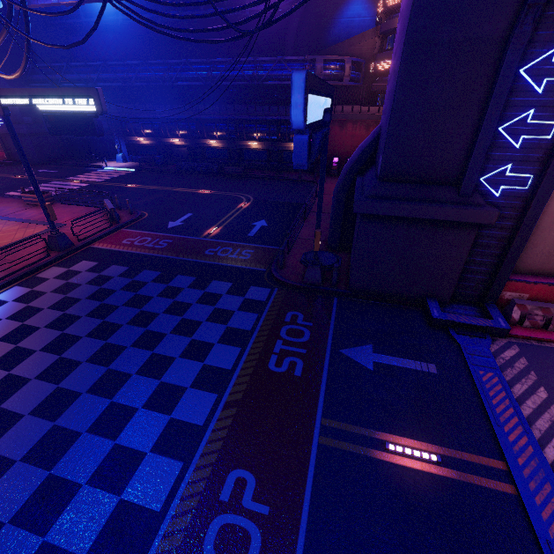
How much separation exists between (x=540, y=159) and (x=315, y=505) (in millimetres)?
11188

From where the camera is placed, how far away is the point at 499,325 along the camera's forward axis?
9791 mm

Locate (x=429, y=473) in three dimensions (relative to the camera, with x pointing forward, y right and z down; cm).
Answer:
(625, 337, 435)

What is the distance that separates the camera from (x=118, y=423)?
7.19m

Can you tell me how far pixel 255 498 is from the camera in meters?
5.85

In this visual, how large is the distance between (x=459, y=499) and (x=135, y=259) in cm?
1528

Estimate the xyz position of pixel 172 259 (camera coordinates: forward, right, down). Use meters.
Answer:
(14.72, -5.47, -0.92)

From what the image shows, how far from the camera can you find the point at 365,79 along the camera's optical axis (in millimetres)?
30208

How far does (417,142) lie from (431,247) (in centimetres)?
361

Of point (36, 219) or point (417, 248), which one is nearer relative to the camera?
point (417, 248)

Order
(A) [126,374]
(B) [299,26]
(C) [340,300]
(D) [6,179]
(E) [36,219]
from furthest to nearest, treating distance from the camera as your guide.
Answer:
(B) [299,26] > (D) [6,179] > (E) [36,219] > (C) [340,300] > (A) [126,374]

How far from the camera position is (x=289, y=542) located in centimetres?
526

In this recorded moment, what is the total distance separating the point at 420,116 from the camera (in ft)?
28.6

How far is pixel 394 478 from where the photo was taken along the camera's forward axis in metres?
6.16

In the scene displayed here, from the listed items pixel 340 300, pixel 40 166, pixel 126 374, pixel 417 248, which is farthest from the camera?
pixel 40 166

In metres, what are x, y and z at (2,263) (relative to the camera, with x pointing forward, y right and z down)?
(13.83, -13.46, -0.65)

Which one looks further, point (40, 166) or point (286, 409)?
point (40, 166)

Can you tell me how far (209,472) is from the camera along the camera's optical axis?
6.25m

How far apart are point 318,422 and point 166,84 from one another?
37.7m

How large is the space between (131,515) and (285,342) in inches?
225

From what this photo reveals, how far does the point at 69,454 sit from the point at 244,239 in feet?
41.2

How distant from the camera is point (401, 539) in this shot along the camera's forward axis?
17.4 feet

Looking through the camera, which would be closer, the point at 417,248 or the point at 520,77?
the point at 520,77
